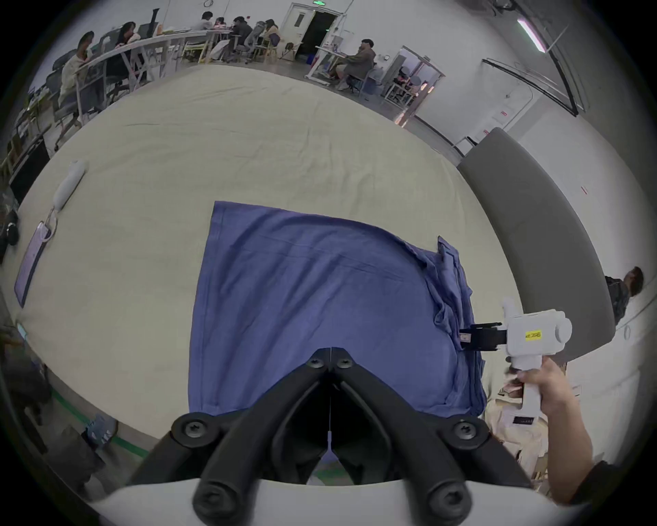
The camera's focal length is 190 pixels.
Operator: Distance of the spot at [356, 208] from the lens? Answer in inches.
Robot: 15.2 in
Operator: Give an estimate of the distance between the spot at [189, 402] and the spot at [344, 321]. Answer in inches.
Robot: 8.8 in
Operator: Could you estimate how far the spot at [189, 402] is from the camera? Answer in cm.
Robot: 13.9 cm
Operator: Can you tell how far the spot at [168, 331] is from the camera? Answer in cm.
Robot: 16.6 cm
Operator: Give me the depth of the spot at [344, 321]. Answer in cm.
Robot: 26.3 cm
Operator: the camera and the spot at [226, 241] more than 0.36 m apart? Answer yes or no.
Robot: no
